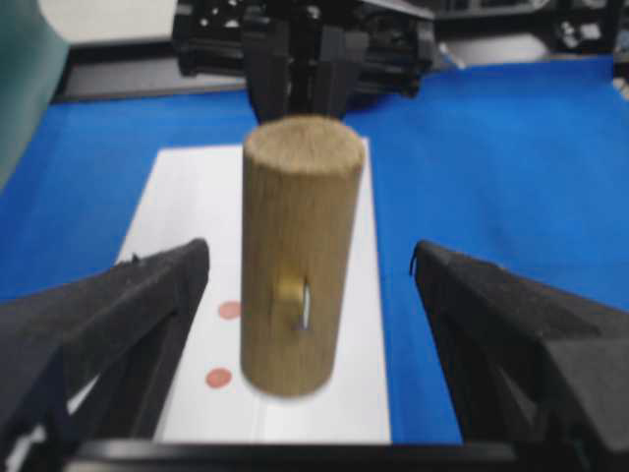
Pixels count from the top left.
Estimate the distance from the camera to the spot at x=609, y=152.

Roughly 594 mm.

i need the depth for the spot at x=118, y=121

Roughly 722 mm.

Tell me the distance from the camera to the spot at x=511, y=373.

Roughly 103 mm.

